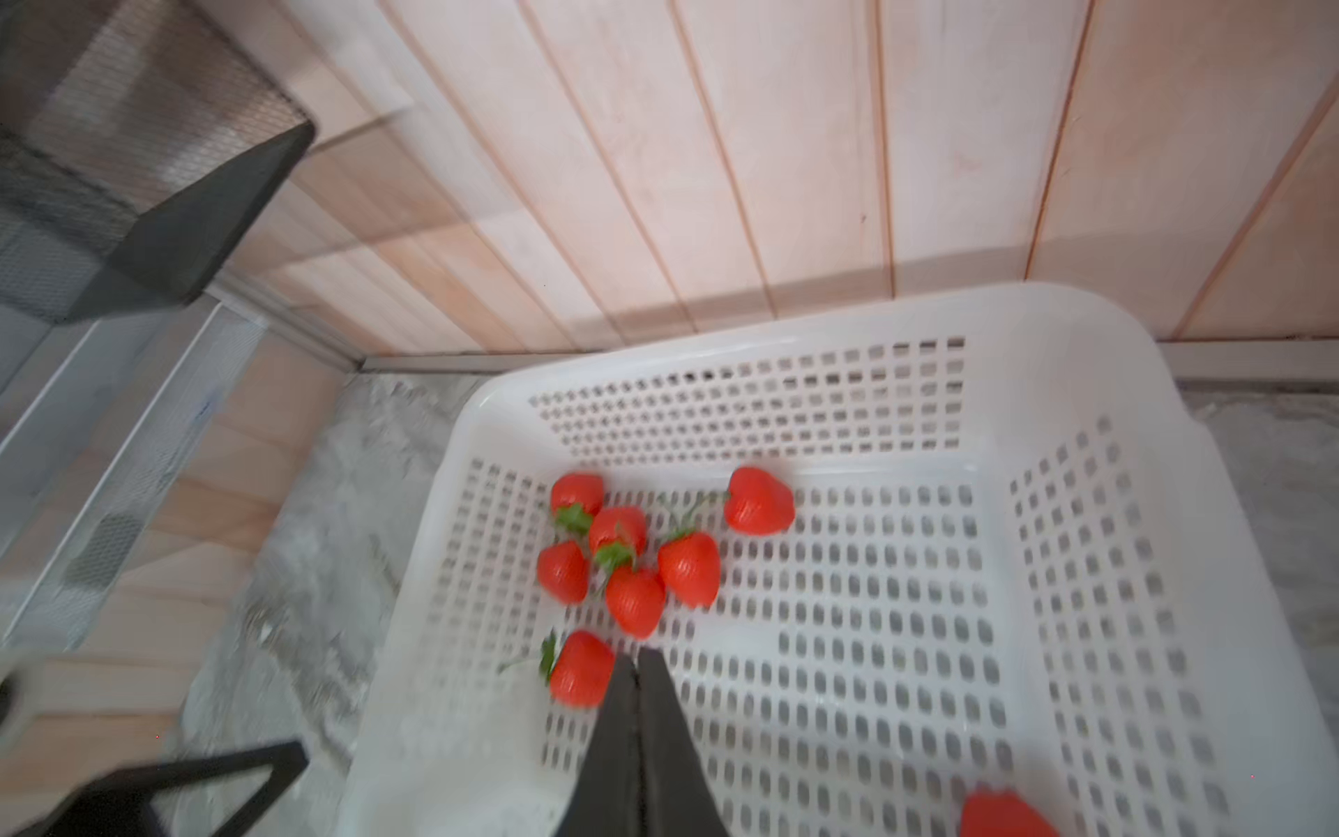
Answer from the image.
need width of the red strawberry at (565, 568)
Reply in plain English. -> A grasp on the red strawberry at (565, 568) requires a jaw opening of about 1.4 inches.
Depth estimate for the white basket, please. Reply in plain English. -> The white basket is at a depth of 8.8 inches.
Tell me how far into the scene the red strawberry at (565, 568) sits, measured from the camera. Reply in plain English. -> Seen from the camera, the red strawberry at (565, 568) lies at a depth of 12.6 inches.
